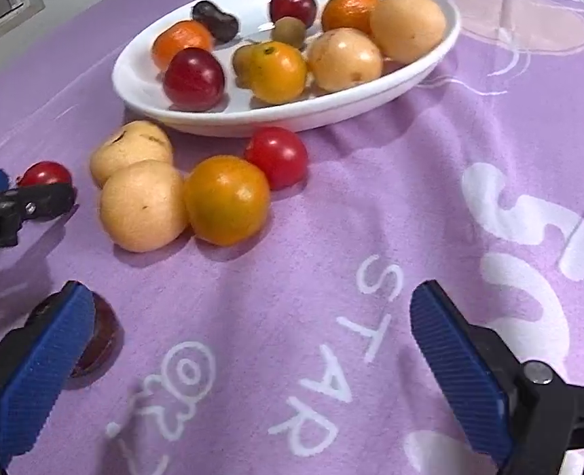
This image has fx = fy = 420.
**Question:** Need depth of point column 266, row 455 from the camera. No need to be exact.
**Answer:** approx. 13 cm

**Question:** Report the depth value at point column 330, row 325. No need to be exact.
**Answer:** approx. 16 cm

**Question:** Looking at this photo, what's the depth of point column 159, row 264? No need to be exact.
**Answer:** approx. 19 cm

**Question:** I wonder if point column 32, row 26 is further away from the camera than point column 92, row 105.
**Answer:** yes

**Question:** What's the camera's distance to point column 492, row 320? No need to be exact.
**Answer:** approx. 14 cm

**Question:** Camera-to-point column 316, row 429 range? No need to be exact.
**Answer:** approx. 13 cm

